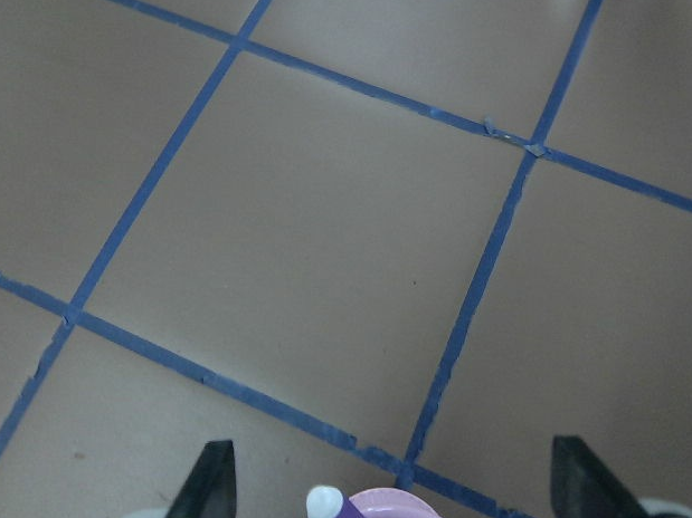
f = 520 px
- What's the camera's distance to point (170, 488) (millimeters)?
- 340 mm.
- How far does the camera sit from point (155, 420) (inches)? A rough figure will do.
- 14 in.
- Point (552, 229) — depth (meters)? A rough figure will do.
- 0.37 m.
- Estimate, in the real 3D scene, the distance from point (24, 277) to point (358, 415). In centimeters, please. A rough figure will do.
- 26 cm.
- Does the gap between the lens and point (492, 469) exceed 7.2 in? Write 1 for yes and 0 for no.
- 1
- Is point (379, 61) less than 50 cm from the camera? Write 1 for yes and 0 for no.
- 1
